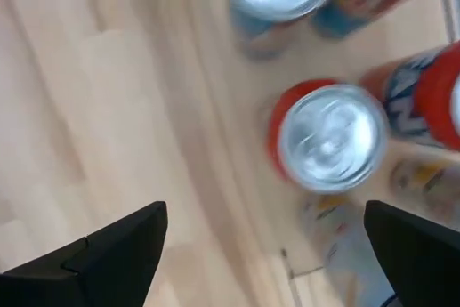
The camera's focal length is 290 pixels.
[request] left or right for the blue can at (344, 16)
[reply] Right.
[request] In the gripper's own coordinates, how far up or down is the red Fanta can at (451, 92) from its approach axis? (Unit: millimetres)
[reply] 38 mm up.
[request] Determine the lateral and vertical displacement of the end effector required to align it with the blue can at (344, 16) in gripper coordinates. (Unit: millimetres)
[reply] 60 mm right, then 80 mm up.
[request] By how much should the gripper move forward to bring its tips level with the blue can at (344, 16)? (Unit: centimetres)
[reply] 12.4 cm.
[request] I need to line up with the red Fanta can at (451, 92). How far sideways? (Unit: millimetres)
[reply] 95 mm right.
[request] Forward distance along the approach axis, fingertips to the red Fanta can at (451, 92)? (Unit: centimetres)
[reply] 5.2 cm.
